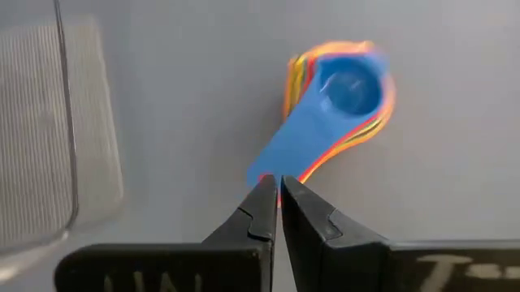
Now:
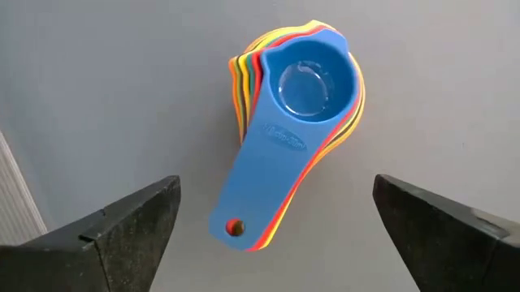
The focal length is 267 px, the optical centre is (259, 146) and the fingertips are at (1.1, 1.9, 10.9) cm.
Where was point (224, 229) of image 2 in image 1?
[257, 180]
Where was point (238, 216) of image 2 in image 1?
[269, 173]
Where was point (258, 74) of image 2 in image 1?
[309, 74]
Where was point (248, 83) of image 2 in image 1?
[300, 79]
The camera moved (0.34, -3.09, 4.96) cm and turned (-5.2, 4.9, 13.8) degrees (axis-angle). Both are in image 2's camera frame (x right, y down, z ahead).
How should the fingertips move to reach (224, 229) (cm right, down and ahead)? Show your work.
In image 1: (257, 180)
Lens distortion: small
Corrected for the turn = (257, 180) rotated by (5.2, -4.9, -13.8) degrees = (240, 158)
Parallax in y = 158 - 229 = -71 px
Pixels from centre = 158 - 146 = 12 px
Depth = (focal length * move down - pixels from centre * move ahead) / parallax = (267 * (-3.09) - 12 * 4.96) / (-71) = (-825.03 - 59.52) / (-71) = -884.55 / (-71) = 12.5 cm
Right of the camera = (x - centre x) * depth / focal length = (224 - 259) * 12.5 / 267 = -1.6 cm
Down from the camera = (y - centre y) * depth / focal length = (229 - 146) * 12.5 / 267 = 3.9 cm
Offset = (right, down, depth) - fingertips = (-1.6, 3.9, 12.5) - (1.1, 1.9, 10.9) = (-2.7, 2.0, 1.6) cm
Would closing now pinch that exact spot? no
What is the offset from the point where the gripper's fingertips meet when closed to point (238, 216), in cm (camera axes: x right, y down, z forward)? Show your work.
In image 1: (269, 173)
Lens distortion: small
Corrected for the turn = (269, 173) rotated by (5.2, -4.9, -13.8) degrees = (250, 148)
Parallax in y = 148 - 216 = -68 px
Pixels from centre = 148 - 146 = 2 px
Depth = (focal length * move down - pixels from centre * move ahead) / parallax = (267 * (-3.09) - 2 * 4.96) / (-68) = (-825.03 - 9.92) / (-68) = -834.95 / (-68) = 12.3 cm
Right of the camera = (x - centre x) * depth / focal length = (238 - 259) * 12.3 / 267 = -1.0 cm
Down from the camera = (y - centre y) * depth / focal length = (216 - 146) * 12.3 / 267 = 3.2 cm
Offset = (right, down, depth) - fingertips = (-1.0, 3.2, 12.3) - (1.1, 1.9, 10.9) = (-2.1, 1.3, 1.4) cm
Would closing now pinch that exact spot? maybe
